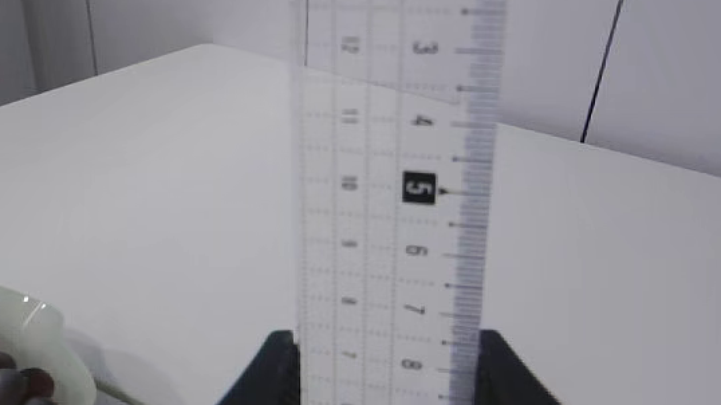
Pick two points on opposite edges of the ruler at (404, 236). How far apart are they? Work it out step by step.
Physical span ~ 3.0 cm
Endpoints: (300, 236), (485, 237)
Apparent span = sqrt((485 - 300)**2 + (237 - 236)**2) = 185 px
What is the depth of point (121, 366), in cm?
40.0
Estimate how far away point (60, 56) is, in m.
1.139
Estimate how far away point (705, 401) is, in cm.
41.3
